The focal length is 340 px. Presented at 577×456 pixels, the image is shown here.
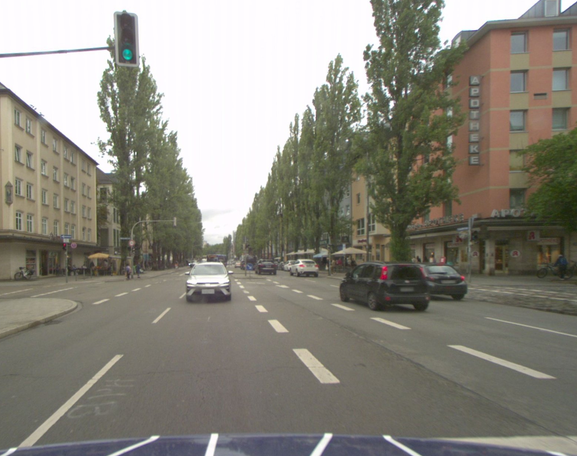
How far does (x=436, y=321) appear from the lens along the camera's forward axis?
9.88 m

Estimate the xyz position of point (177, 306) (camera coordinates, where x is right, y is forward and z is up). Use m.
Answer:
(-4.21, 11.76, -2.93)

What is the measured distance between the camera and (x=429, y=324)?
9368 millimetres

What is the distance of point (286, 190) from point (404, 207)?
3950 centimetres

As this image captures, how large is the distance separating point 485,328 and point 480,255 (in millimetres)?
24209

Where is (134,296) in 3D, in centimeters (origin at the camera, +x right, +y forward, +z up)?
(-762, 1509, -332)

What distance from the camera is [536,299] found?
15354mm

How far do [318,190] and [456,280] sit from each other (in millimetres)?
34546

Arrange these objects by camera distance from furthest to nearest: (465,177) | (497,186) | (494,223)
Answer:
(465,177)
(497,186)
(494,223)

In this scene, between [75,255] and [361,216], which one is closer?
[75,255]

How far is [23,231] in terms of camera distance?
85.2ft

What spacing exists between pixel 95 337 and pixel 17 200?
88.7 feet

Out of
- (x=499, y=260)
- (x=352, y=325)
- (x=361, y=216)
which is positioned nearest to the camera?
(x=352, y=325)

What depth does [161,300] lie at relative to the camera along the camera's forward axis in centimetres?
1342

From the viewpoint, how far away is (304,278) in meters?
31.0

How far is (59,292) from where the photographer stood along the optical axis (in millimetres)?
16883

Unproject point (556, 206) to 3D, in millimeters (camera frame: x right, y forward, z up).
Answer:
(14610, 23306, 1006)

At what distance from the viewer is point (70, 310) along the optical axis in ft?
33.3

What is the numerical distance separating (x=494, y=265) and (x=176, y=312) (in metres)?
26.3

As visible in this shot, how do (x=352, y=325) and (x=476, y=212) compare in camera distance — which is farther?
(x=476, y=212)

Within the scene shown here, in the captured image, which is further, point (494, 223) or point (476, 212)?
point (476, 212)

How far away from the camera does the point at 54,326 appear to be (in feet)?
26.2

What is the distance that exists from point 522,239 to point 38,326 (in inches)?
1269
